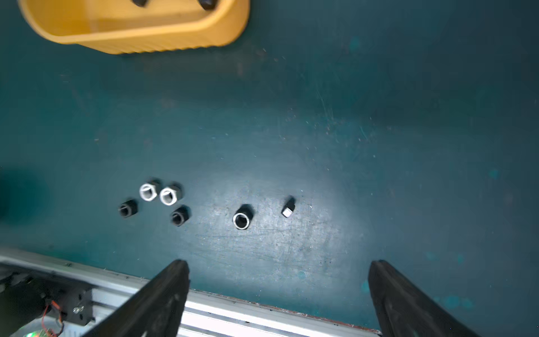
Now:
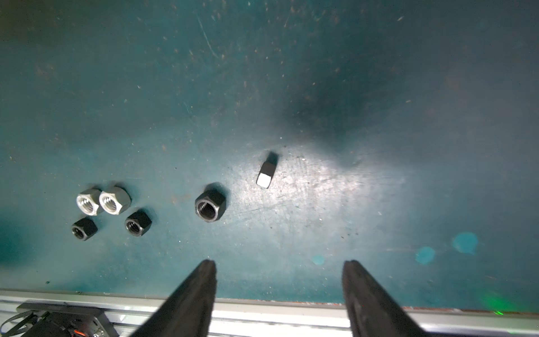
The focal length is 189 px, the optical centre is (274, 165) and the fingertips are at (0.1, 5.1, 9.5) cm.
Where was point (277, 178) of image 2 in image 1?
[291, 213]
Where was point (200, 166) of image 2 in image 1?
[244, 191]
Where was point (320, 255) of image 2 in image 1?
[303, 272]
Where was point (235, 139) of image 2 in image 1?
[275, 182]
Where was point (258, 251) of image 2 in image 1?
[262, 260]
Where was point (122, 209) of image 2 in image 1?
[175, 202]
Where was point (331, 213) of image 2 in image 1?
[318, 245]
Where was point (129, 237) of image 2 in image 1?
[165, 224]
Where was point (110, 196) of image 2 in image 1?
[172, 191]
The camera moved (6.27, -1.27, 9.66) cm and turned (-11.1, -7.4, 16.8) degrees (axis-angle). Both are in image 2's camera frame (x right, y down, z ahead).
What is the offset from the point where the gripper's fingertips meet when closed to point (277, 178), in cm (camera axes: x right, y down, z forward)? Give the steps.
Match in image 1: (291, 213)
Lens distortion: small
Corrected for the turn = (291, 213) rotated by (11.1, 7.4, -16.8) degrees = (323, 166)
Parallax in x = 323 − 277 = 46 px
Pixels from centre = 323 − 274 = 49 px
Depth = (focal length × move right − pixels from centre × move ahead) / parallax = (189 × 6.27 − 49 × 9.66) / 46 = (1185.03 − 473.34) / 46 = 711.69 / 46 = 15.5 cm
Right of the camera = (x − centre x) × depth / focal length = (277 − 274) × 15.5 / 189 = 0.2 cm
Down from the camera = (y − centre y) × depth / focal length = (178 − 165) × 15.5 / 189 = 1.1 cm
From the fingertips = (right, down, depth) − fingertips = (0.2, 1.1, 15.5) − (0.1, 5.1, 9.5) = (0.1, -4.0, 6.0) cm
Would closing now pinch that exact spot? no
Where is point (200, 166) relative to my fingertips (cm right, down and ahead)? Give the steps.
Match in image 1: (244, 191)
Lens distortion: small
Corrected for the turn = (244, 191) rotated by (11.1, 7.4, -16.8) degrees = (272, 158)
Parallax in x = 272 − 200 = 72 px
Pixels from centre = 272 − 274 = -2 px
Depth = (focal length × move right − pixels from centre × move ahead) / parallax = (189 × 6.27 − (-2) × 9.66) / 72 = (1185.03 − (-19.32)) / 72 = 1204.35 / 72 = 16.7 cm
Right of the camera = (x − centre x) × depth / focal length = (200 − 274) × 16.7 / 189 = -6.5 cm
Down from the camera = (y − centre y) × depth / focal length = (166 − 165) × 16.7 / 189 = 0.1 cm
From the fingertips = (right, down, depth) − fingertips = (-6.5, 0.1, 16.7) − (0.1, 5.1, 9.5) = (-6.6, -5.0, 7.2) cm
Would closing now pinch that exact spot? no
